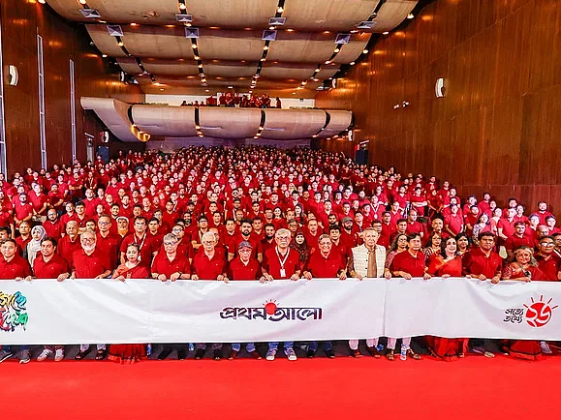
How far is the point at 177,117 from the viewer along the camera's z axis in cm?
2295

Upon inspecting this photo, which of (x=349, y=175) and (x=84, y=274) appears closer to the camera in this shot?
(x=84, y=274)

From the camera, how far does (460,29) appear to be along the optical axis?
14.5 metres

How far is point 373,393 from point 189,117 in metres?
21.0

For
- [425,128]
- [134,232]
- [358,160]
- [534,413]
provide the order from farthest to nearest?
1. [358,160]
2. [425,128]
3. [134,232]
4. [534,413]

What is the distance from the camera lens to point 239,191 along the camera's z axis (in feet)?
38.8

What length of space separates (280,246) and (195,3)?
13941 millimetres

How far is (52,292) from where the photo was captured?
4.65 meters

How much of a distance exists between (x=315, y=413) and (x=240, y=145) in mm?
30343

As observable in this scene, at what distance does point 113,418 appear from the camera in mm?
3613

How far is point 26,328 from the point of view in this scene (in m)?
4.63

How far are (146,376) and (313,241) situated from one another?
3563 millimetres

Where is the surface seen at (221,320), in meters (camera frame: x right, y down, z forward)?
(-0.76, 1.42, 4.96)

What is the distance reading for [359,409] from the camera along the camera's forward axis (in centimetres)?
405

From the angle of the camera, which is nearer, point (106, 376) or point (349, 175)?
point (106, 376)

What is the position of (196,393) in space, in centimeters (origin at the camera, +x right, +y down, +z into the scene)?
(-92, 199, 416)

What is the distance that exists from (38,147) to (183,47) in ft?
32.3

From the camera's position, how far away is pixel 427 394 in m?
4.44

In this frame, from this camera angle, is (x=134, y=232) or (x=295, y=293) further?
(x=134, y=232)

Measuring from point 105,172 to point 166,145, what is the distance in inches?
673

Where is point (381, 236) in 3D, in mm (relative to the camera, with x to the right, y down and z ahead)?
(1970, 538, 8065)

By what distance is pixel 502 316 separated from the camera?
5473mm

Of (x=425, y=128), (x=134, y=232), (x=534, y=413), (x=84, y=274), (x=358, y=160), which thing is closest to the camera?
(x=534, y=413)
